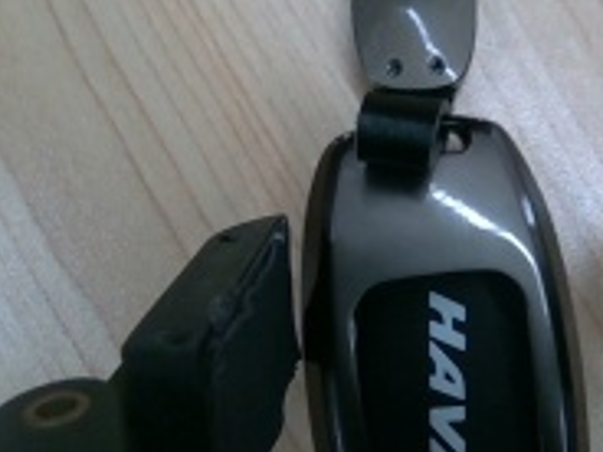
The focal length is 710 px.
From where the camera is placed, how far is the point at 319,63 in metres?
0.126

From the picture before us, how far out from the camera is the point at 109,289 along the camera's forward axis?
0.128m

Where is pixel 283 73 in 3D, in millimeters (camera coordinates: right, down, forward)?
(-3, -27, 127)

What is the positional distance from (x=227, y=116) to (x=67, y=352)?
0.048m

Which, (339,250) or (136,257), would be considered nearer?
(339,250)

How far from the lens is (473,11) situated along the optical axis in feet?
0.375

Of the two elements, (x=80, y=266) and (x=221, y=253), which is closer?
(x=221, y=253)

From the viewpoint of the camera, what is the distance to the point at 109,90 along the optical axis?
130 mm

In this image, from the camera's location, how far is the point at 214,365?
0.070 metres

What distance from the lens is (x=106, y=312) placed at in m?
0.128

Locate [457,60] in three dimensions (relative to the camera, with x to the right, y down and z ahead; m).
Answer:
(0.025, -0.027, 0.113)

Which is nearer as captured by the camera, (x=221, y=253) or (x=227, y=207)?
(x=221, y=253)

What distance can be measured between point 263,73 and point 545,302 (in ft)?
0.205

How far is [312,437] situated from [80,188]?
2.28 inches

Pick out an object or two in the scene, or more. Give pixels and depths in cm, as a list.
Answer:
- key fob [450,391]: 10.4 cm

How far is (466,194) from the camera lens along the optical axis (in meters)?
0.102

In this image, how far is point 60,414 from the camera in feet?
0.237

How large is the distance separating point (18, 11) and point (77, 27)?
11 millimetres
